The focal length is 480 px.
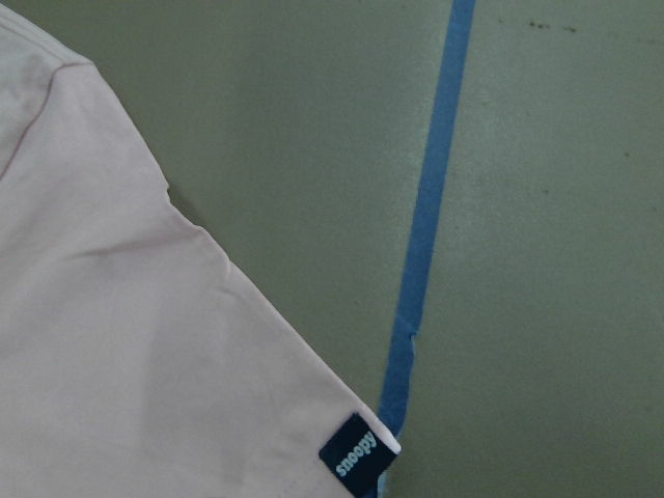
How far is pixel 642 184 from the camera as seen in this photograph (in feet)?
0.638

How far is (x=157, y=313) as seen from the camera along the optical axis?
0.188 metres

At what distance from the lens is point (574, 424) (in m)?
0.171

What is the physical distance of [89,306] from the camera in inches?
7.48

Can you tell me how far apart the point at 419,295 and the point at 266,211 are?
0.232ft

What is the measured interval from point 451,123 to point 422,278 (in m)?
0.069

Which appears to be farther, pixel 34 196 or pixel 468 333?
pixel 34 196

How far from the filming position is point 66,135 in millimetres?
211

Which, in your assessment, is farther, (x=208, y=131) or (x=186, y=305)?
(x=208, y=131)

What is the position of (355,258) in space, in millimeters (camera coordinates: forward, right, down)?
(191, 9, 5)

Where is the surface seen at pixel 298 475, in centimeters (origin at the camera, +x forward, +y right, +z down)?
(17.0, -1.2, 8.1)

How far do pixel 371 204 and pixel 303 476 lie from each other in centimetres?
10.6

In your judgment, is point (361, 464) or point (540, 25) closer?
point (361, 464)

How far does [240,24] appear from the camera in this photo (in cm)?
22.5

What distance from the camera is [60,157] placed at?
0.207 metres

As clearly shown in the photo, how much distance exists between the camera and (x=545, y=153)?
0.200 meters

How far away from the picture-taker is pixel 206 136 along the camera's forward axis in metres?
0.209

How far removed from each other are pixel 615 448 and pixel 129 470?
0.173 m

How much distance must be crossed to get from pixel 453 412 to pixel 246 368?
0.255ft

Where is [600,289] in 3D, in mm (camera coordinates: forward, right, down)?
(183, 102, 16)

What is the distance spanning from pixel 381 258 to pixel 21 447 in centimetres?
15.2
